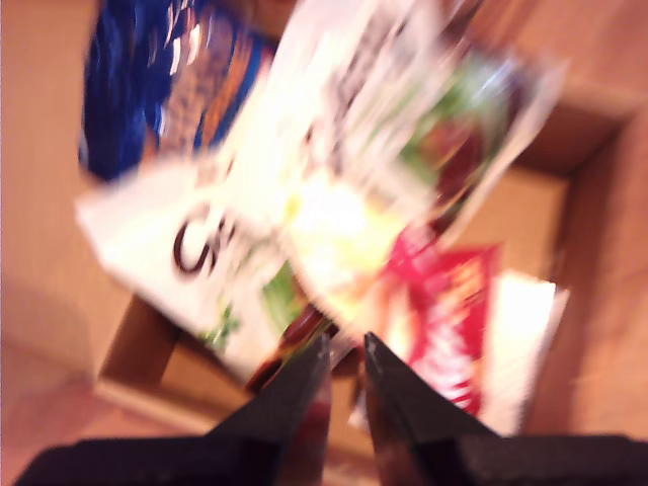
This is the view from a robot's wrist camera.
Question: Can you see whether the surface at (x=224, y=251) or the surface at (x=579, y=62) is farther from the camera?
Answer: the surface at (x=579, y=62)

Question: Quick one: depth of the bags at (x=333, y=203)? (in mm) A rough figure will do. Don't use digits.
Answer: two hundred eight millimetres

Question: The bags at (x=333, y=203) to the surface at (x=382, y=122), how far? (in mm) A rough figure will do. Don't use digits.
Answer: forty-one millimetres

